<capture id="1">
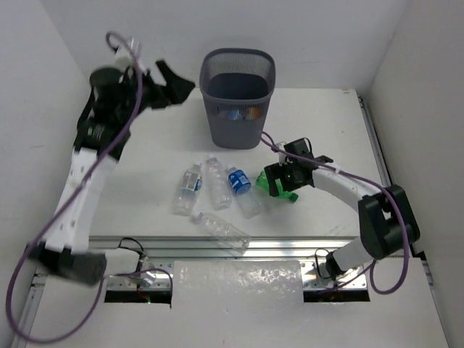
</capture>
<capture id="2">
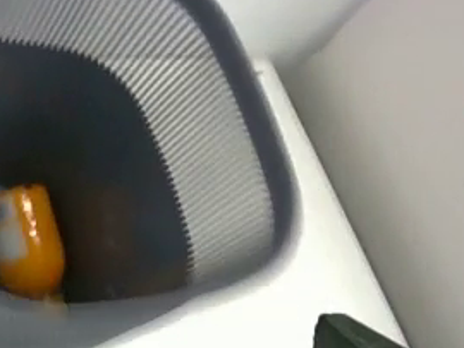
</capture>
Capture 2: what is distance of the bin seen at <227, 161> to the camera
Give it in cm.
46.5
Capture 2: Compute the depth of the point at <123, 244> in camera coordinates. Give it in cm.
54.0
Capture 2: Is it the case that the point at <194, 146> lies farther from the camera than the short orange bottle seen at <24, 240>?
No
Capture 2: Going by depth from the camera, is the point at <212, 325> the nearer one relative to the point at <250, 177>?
No
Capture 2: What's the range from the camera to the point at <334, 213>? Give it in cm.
93.8
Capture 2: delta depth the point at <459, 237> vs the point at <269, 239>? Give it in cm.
43.9
